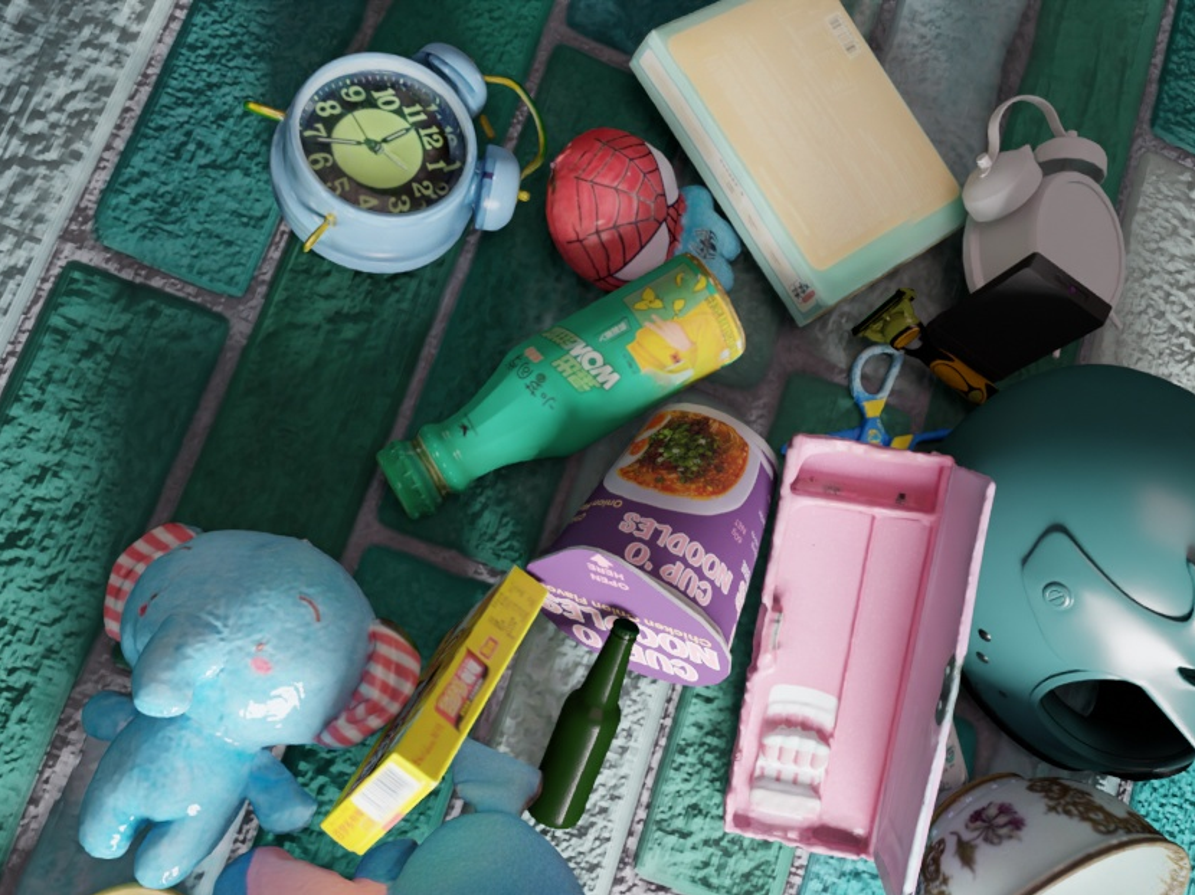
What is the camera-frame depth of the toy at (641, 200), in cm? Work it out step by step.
Edge pixels: (550, 235), (737, 237)
Real size parallel to the image plane: about 11.1 cm
Size in the image = sqrt((737 - 550)^2 + (237 - 235)^2) = 187 px
Focal length: about 1320 px
Distance from the camera = focal length * real size / size in the image = 1320 * 11.1 / 187 = 78.4 cm
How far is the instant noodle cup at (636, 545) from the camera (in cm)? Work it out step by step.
Edge pixels: (696, 404), (630, 670)
Real size parallel to the image plane: about 15.0 cm
Size in the image = sqrt((696 - 630)^2 + (670 - 404)^2) = 274 px
Distance from the camera = focal length * real size / size in the image = 1320 * 15.0 / 274 = 72.3 cm
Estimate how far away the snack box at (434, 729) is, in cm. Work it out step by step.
Edge pixels: (532, 576), (348, 850)
Real size parallel to the image plane: about 16.4 cm
Size in the image = sqrt((532 - 348)^2 + (850 - 576)^2) = 330 px
Distance from the camera = focal length * real size / size in the image = 1320 * 16.4 / 330 = 65.6 cm
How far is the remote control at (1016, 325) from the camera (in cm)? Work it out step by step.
Edge pixels: (922, 337), (1110, 306)
Real size parallel to the image plane: about 11.4 cm
Size in the image = sqrt((1110 - 922)^2 + (337 - 306)^2) = 191 px
Distance from the camera = focal length * real size / size in the image = 1320 * 11.4 / 191 = 78.8 cm
